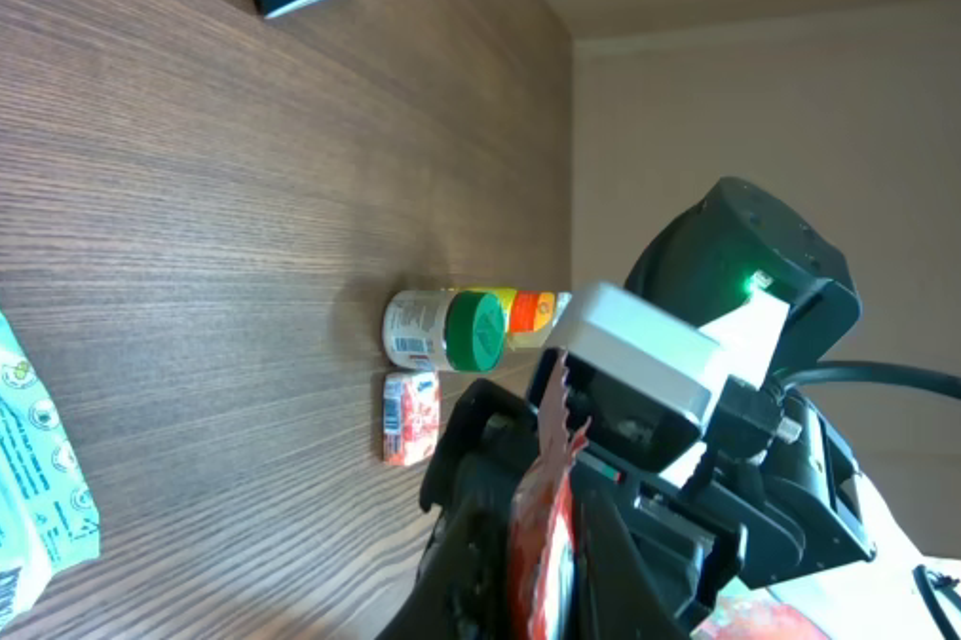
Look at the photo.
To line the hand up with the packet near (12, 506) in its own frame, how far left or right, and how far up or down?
left 0.193 m and down 0.094 m

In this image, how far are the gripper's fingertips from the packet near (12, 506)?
about 0.235 m

